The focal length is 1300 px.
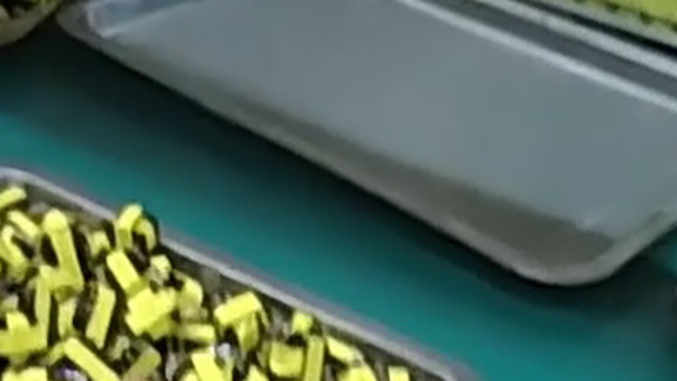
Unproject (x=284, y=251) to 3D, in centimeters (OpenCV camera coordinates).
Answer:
(-2.8, 3.2, 67.0)

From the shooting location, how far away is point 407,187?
67.7cm

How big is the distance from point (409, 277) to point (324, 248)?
0.047 m

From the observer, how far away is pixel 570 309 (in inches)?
25.37

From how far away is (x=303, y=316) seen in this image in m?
0.550

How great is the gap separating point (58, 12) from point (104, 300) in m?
0.367

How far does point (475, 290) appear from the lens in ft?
2.145

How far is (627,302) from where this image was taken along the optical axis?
652 mm

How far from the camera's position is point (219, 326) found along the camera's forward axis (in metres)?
0.508

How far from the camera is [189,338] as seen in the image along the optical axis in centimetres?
50.2

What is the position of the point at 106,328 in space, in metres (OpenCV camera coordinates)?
(-0.087, 0.052, 0.481)

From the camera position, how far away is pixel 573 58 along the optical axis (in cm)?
89.5

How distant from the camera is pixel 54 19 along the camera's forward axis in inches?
31.45

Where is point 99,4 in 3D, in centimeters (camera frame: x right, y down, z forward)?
(-15.5, -12.1, 83.5)

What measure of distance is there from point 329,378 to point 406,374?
0.036 metres
